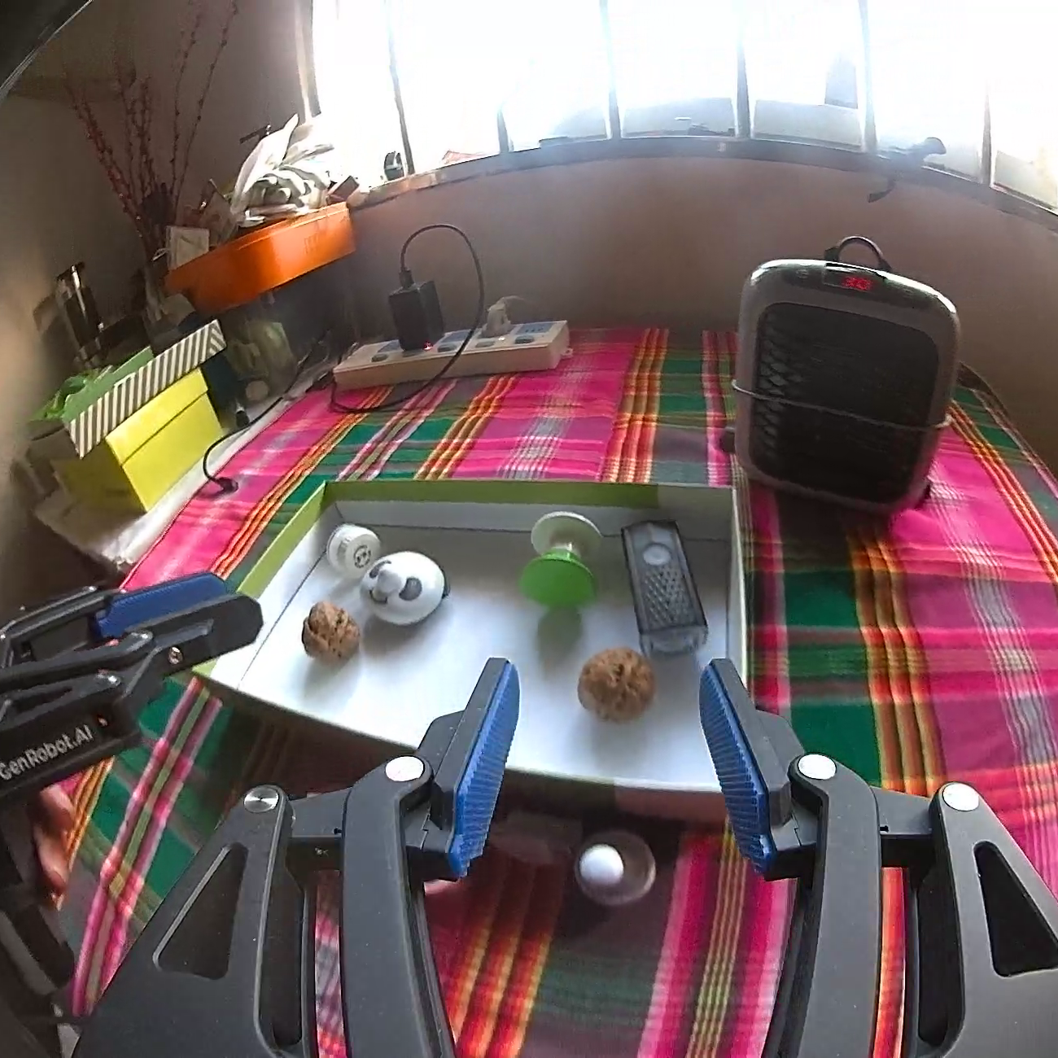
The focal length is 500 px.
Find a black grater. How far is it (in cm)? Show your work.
Position in the image: (662, 587)
Endpoints: (633, 593), (693, 581)
Span in pixels = sqrt((693 - 633)^2 + (593 - 581)^2) = 61 px
True span ≈ 2.5 cm
Depth = focal length * true span / span in pixels = 500 * 2.5 / 61 = 20.5 cm
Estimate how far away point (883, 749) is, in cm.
16.2
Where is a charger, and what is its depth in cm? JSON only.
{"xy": [417, 315], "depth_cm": 43.7}
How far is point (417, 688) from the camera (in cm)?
20.1
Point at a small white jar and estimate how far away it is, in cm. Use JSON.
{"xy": [354, 545], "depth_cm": 24.0}
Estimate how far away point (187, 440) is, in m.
0.397
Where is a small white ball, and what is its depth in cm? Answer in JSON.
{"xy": [599, 867], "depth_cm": 12.0}
